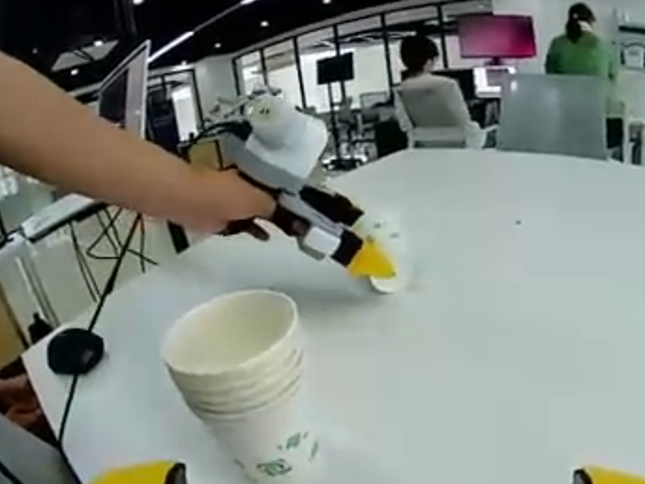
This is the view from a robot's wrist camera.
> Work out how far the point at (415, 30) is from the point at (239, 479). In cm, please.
roughly 593.3 centimeters
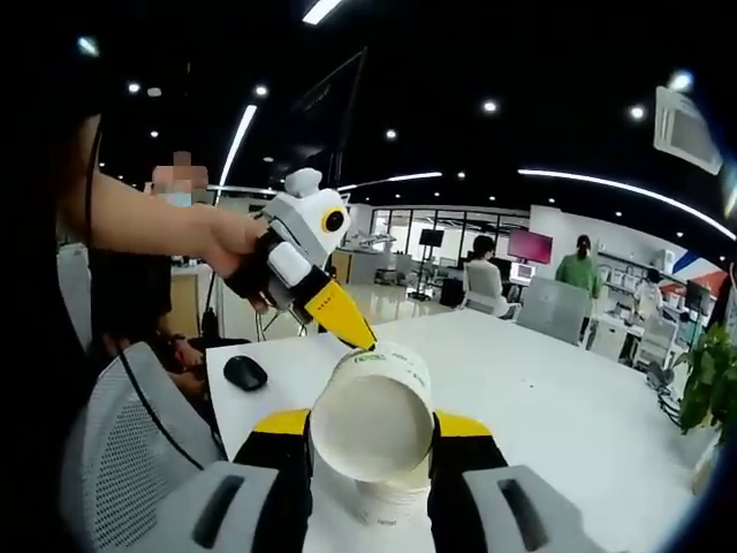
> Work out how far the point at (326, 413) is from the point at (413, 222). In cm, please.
roughly 591.8 centimeters
